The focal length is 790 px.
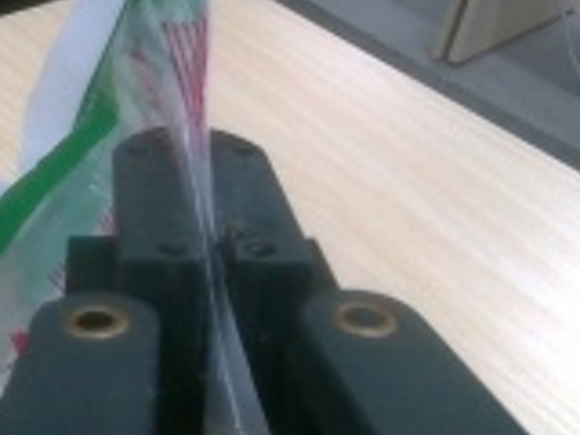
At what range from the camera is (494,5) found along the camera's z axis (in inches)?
71.36

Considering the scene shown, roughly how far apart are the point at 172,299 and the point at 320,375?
0.79 inches

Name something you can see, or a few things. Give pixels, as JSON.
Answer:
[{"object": "thin film", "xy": [193, 179]}]

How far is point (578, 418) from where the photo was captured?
374 mm

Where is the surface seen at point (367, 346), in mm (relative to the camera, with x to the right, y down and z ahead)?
(6, 11, 72)

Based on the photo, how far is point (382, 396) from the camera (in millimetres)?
65

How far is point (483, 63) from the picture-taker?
1.908 meters

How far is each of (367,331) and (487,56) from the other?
1942mm

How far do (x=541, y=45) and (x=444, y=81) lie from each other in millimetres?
332

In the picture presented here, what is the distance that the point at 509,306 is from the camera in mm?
417

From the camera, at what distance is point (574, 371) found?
39.4 centimetres

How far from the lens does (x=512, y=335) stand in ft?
1.323

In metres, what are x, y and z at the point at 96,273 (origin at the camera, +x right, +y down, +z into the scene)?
(-0.022, 0.006, 0.087)

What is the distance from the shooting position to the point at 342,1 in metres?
2.090

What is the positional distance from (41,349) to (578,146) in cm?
175.5

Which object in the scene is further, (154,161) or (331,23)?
(331,23)

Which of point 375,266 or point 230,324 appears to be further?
point 375,266
